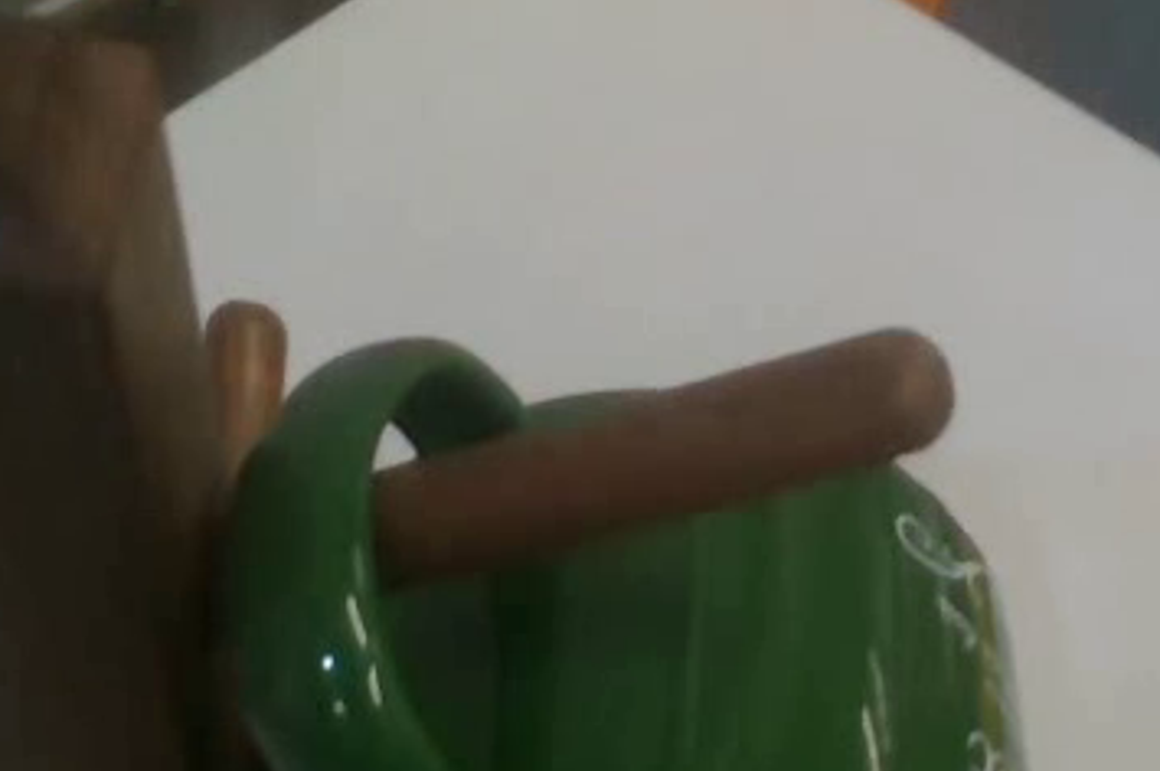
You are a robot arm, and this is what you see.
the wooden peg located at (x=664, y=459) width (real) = 1 cm
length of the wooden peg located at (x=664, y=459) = 4 cm
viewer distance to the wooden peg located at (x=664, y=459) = 15 cm
